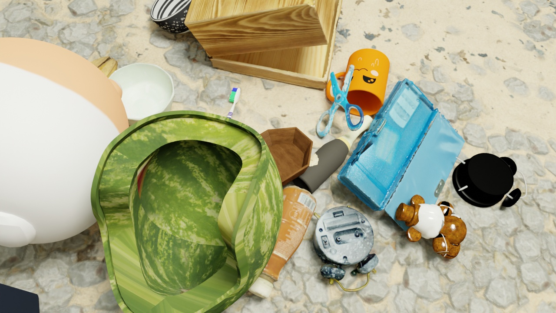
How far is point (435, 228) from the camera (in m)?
0.584
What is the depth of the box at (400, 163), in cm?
67.1
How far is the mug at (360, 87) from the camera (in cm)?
73.8
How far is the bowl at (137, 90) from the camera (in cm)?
68.7
